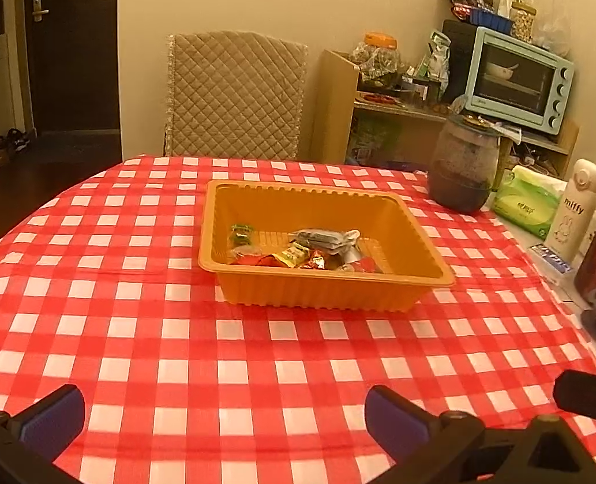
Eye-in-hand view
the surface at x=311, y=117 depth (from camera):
157.8 centimeters
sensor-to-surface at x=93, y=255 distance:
48.9 centimeters
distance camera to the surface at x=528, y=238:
73.7 centimeters
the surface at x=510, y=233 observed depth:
71.3 centimeters
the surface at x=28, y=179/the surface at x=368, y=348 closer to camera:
the surface at x=368, y=348
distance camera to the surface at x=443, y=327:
47.8 centimeters
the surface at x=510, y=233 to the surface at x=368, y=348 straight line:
43.8 centimeters
